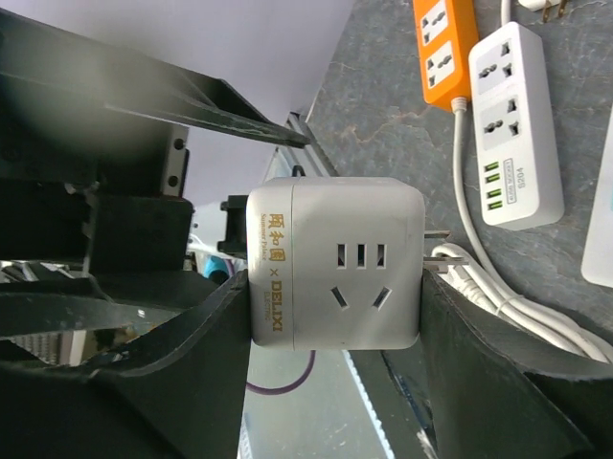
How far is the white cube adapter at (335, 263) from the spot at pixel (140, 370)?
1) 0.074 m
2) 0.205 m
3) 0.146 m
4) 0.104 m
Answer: 1) 0.074 m
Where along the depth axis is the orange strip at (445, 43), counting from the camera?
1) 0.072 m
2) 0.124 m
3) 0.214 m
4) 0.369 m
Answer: 4) 0.369 m
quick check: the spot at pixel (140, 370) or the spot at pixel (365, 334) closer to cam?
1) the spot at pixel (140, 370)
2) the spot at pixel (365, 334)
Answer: 1) the spot at pixel (140, 370)
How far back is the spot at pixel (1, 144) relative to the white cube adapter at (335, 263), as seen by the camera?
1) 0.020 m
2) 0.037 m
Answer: 2) 0.037 m
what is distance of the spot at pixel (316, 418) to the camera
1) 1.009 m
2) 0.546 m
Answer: 2) 0.546 m
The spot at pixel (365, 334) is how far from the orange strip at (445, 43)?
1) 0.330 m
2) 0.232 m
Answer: 1) 0.330 m
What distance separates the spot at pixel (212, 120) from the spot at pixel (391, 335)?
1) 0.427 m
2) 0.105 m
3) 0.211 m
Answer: 2) 0.105 m
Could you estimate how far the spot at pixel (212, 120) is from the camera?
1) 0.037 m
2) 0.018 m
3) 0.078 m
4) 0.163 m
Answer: 4) 0.163 m
